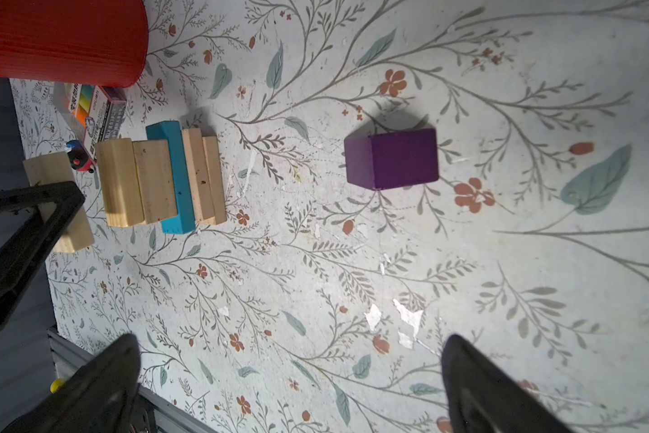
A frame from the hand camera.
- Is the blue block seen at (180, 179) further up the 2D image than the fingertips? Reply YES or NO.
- YES.
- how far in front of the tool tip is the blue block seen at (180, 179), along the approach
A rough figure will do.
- The blue block seen at (180, 179) is 17 centimetres ahead.
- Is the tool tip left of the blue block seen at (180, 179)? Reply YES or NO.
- NO
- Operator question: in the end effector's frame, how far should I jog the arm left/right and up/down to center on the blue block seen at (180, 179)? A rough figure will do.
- In gripper coordinates, pointing the fingers straight at the blue block seen at (180, 179) calls for a shift of 9 centimetres to the left and 3 centimetres down.
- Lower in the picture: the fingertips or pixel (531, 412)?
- Pixel (531, 412) is lower in the picture.
